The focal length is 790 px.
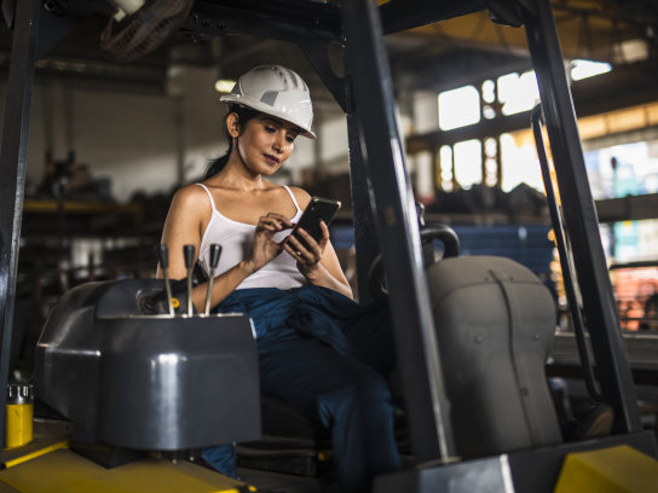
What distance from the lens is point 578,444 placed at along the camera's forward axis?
1791 millimetres

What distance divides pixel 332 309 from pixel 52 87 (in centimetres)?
1448

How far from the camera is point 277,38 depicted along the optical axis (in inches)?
109

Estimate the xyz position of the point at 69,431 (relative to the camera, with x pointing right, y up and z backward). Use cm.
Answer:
(-76, -55, -233)

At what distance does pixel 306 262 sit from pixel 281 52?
13.6 metres

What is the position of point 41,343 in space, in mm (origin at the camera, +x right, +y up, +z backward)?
(-755, -256, -2082)

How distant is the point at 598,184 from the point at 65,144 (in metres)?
10.8

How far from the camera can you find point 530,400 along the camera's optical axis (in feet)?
6.34

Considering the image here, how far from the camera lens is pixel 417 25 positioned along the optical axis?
8.42ft

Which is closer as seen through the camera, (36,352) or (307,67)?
(36,352)

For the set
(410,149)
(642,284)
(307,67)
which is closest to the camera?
(642,284)

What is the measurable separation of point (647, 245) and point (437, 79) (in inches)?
227

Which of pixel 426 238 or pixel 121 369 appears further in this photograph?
pixel 426 238

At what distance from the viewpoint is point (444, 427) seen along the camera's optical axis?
151 centimetres

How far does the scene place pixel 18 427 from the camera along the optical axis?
2.33m

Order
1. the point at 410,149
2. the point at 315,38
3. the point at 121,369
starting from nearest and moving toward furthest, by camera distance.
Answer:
the point at 121,369 < the point at 315,38 < the point at 410,149

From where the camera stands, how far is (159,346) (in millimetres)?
1650

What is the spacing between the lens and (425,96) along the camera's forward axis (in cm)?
1934

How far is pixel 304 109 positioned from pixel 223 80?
11131 mm

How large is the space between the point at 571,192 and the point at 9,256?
158 centimetres

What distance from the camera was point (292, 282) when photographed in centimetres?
252

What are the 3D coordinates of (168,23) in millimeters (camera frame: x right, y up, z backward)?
(-357, 497, -1763)

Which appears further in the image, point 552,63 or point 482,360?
point 552,63
